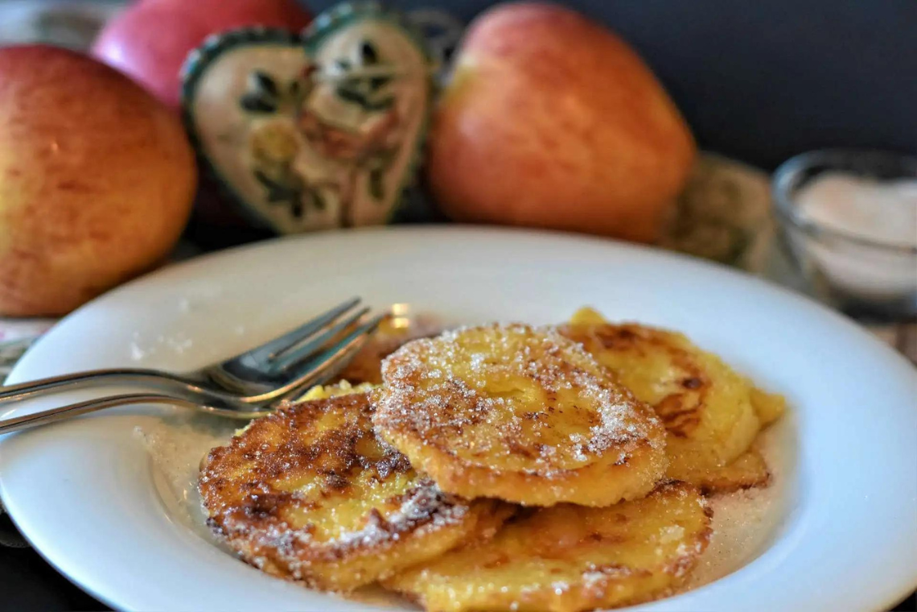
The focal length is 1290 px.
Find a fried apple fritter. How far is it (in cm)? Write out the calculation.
Position in the image: (332, 498)
Endpoints: (203, 471), (491, 531)
Apparent size = √((491 − 203)² + (531 − 471)²) = 294 px
Actual size ≈ 6.5 cm
Depth = focal length × actual size ÷ apparent size = 1290 × 6.5 ÷ 294 = 28.5 cm
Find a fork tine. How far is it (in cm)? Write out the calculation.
Position in the image: (298, 333)
Endpoints: (233, 357), (359, 300)
Apparent size = √((359 − 233)² + (357 − 300)²) = 138 px
Actual size ≈ 3.8 cm
Depth = focal length × actual size ÷ apparent size = 1290 × 3.8 ÷ 138 = 35.5 cm
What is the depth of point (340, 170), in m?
0.409
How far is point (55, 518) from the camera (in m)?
0.269
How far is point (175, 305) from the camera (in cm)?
35.8
